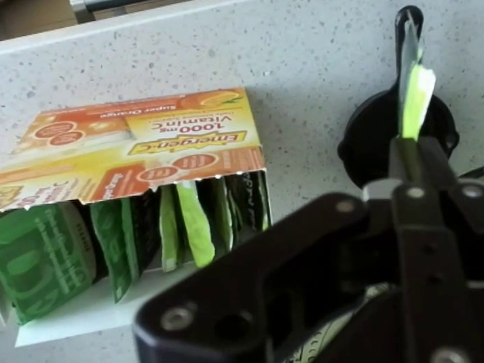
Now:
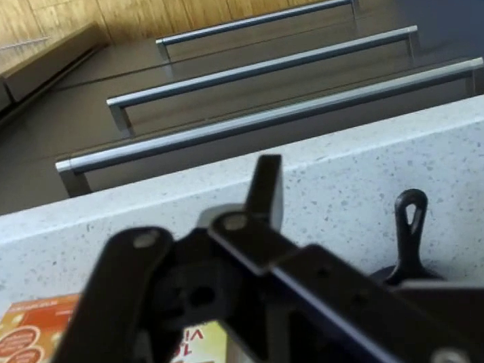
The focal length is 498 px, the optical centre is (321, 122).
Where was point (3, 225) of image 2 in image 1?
[30, 37]
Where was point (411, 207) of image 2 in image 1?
[409, 23]
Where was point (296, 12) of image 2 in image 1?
out of view
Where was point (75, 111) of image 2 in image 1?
[58, 0]
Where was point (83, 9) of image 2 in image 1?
out of view
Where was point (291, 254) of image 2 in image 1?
on the gripper
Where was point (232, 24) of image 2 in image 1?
out of view
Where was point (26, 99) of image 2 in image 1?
out of view
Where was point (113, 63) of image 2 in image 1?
out of view
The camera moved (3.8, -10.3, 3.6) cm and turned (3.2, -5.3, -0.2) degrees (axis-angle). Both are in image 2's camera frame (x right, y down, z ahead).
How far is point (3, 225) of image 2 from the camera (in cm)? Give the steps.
Same point in image 1: (30, 37)
Lens distortion: small
Without the rotation = (30, 37) rotated by (-3.2, 5.3, 0.2) degrees = (91, 68)
Disparity in y = 68 - 225 = -157 px
Pixels from centre = 68 - 122 = -54 px
Depth = (focal length * move down - pixels from centre * move ahead) / disparity = (498 * (-10.3) - (-54) * 3.6) / (-157) = (-5129.4 - (-194.4)) / (-157) = -4935 / (-157) = 31.4 cm
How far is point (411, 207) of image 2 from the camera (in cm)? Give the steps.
Same point in image 1: (409, 23)
Lens distortion: small
Without the rotation = (409, 23) rotated by (-3.2, 5.3, 0.2) degrees = (457, 50)
Disparity in y = 50 - 207 = -157 px
Pixels from centre = 50 - 122 = -72 px
Depth = (focal length * move down - pixels from centre * move ahead) / disparity = (498 * (-10.3) - (-72) * 3.6) / (-157) = (-5129.4 - (-259.2)) / (-157) = -4870.2 / (-157) = 31.0 cm
